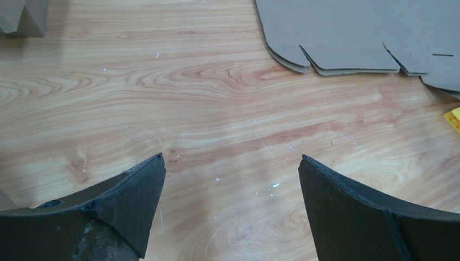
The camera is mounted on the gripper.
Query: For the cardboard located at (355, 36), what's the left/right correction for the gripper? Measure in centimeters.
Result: I'd say 21.7 centimetres to the right.
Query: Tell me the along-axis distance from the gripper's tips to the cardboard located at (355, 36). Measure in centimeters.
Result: Close to 31.4 centimetres.
